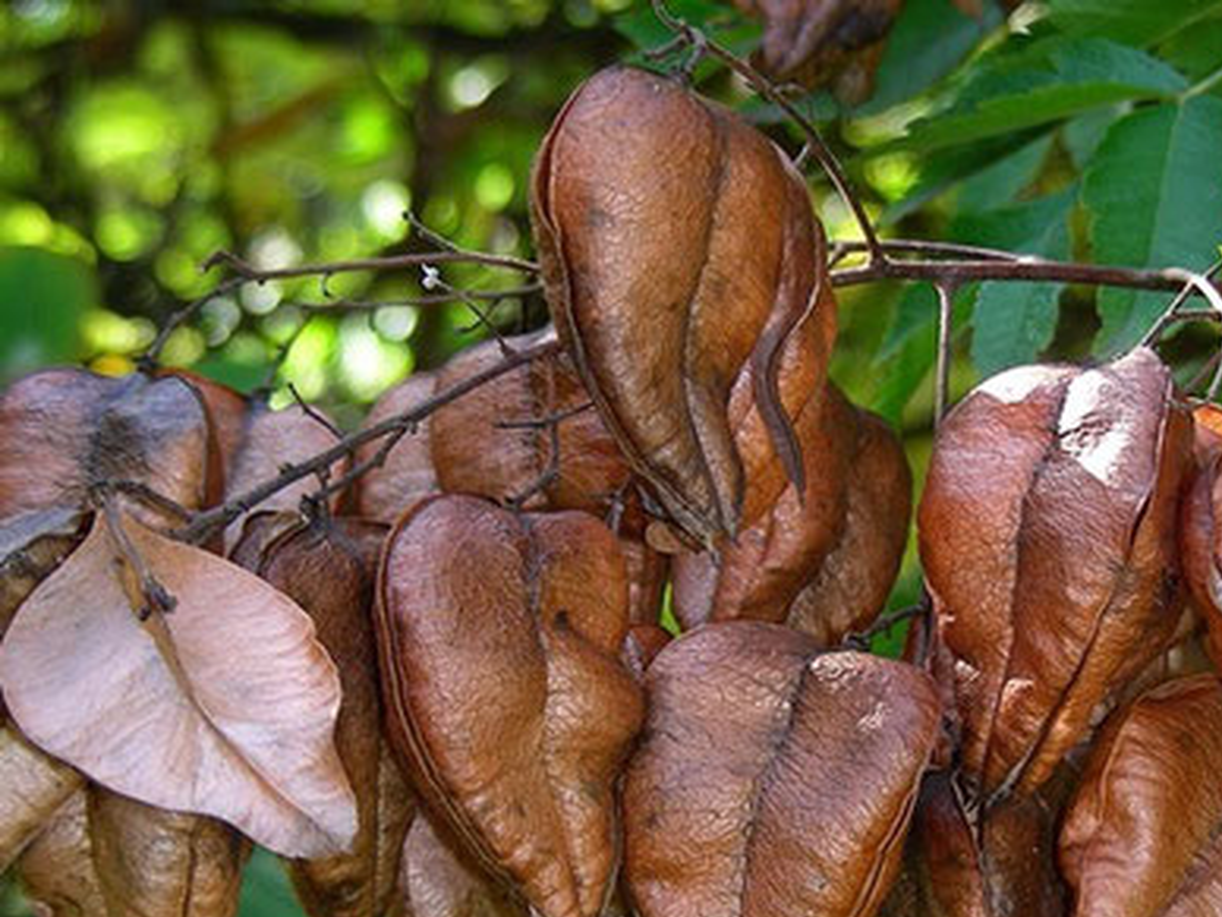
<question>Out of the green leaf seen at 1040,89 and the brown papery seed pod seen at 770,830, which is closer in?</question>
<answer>the brown papery seed pod</answer>
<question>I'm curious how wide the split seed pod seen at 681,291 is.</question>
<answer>around 2.7 cm</answer>
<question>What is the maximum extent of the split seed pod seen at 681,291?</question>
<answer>around 4.5 cm</answer>
